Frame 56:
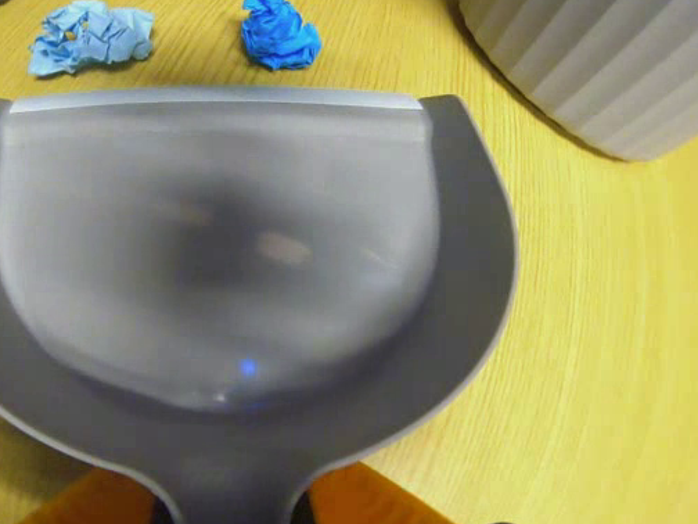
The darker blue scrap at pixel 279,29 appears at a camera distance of 6.4 inches.
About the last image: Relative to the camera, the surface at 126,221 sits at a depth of 5.7 inches.
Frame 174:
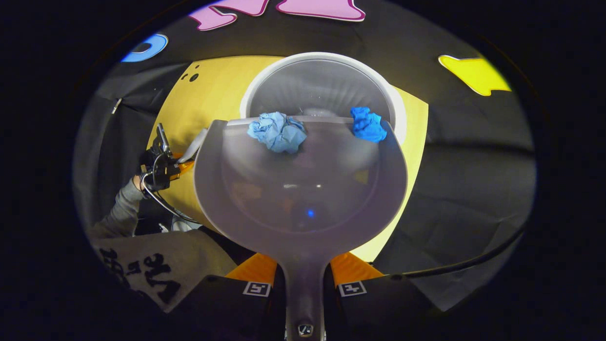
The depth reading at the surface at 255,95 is 7.6 inches.
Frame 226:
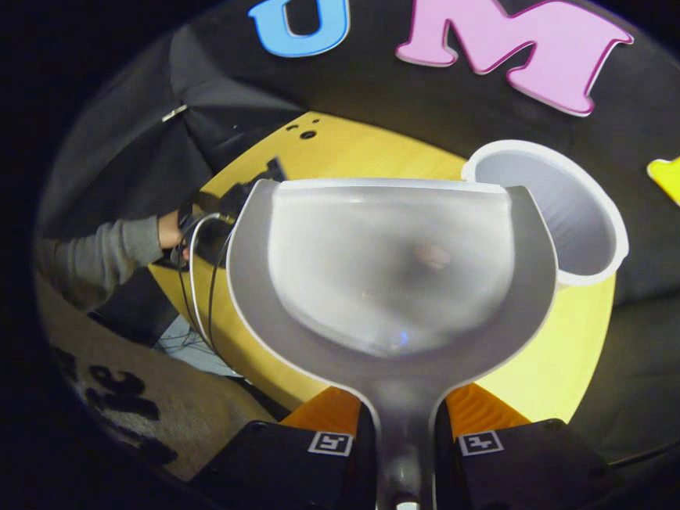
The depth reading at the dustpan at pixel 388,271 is 6.3 inches.
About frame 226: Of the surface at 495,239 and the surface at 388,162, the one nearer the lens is the surface at 495,239.
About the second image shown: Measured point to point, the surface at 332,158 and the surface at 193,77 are 30.9 inches apart.
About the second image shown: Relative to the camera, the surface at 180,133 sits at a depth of 18.1 inches.
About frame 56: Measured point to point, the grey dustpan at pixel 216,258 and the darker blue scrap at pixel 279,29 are 4.5 inches apart.
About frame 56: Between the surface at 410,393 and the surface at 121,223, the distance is 4.8 inches.
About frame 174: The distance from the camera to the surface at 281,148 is 6.5 inches.
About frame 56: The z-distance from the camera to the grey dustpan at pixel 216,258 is 5.9 inches.
